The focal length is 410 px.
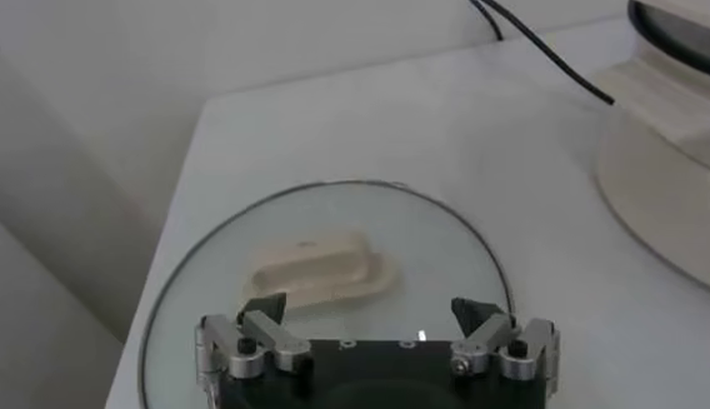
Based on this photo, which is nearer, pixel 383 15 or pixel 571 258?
pixel 571 258

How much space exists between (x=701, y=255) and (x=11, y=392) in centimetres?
67.8

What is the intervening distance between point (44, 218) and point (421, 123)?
61.9cm

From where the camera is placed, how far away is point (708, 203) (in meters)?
0.250

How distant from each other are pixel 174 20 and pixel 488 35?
16.84 inches

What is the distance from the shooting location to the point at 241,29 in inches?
21.15

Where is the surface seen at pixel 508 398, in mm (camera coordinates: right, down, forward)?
(49, 62, 131)

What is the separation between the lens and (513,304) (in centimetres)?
28.6

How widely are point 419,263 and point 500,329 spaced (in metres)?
0.160

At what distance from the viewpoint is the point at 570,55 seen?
0.546 metres

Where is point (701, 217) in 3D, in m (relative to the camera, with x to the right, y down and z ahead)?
(0.214, 0.008, 0.257)

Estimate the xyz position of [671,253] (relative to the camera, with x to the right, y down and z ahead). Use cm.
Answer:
(21.7, 3.3, 28.4)

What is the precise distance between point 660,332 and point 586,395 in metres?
0.069

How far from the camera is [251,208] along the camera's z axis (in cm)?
40.0

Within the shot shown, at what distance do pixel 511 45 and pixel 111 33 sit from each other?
0.535 meters

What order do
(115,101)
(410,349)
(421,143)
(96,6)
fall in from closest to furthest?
1. (410,349)
2. (421,143)
3. (96,6)
4. (115,101)

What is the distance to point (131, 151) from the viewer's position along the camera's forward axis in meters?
0.613

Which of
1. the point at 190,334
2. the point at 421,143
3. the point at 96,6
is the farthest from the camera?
the point at 96,6

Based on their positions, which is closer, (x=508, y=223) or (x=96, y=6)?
(x=508, y=223)

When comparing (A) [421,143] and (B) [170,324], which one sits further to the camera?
(A) [421,143]

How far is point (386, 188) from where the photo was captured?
39.5 centimetres

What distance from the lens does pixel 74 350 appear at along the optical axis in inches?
22.74

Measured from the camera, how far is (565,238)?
0.325 meters
